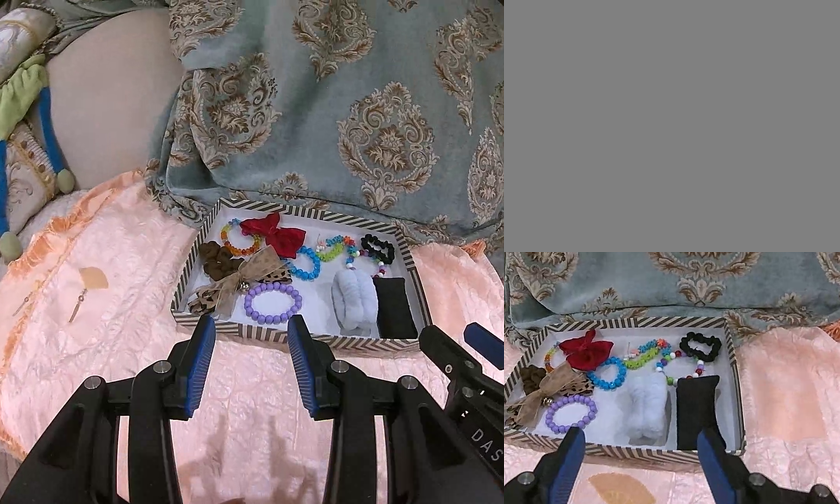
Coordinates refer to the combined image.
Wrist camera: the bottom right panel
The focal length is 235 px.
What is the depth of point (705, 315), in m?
0.377
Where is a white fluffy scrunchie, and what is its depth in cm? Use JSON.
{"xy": [647, 409], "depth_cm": 25.1}
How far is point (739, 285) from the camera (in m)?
0.353
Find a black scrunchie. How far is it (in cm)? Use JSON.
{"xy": [701, 346], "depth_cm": 35.7}
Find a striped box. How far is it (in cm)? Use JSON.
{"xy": [611, 450], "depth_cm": 23.2}
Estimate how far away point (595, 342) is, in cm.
37.0
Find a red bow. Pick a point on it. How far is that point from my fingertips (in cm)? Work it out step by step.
Where the fingertips would meet: pixel (641, 436), depth ~ 12.9 cm
Red bow: pixel (586, 348), depth ~ 36.9 cm
Ahead = object depth - fingertip depth = 36.9 - 12.9 = 24.0 cm
Right of the fingertips ~ -8.6 cm
Down from the fingertips ~ -7.4 cm
Distance = sqrt(ahead**2 + right**2 + down**2) = sqrt(24.0**2 + (-8.6)**2 + (-7.4)**2) = 26.5 cm
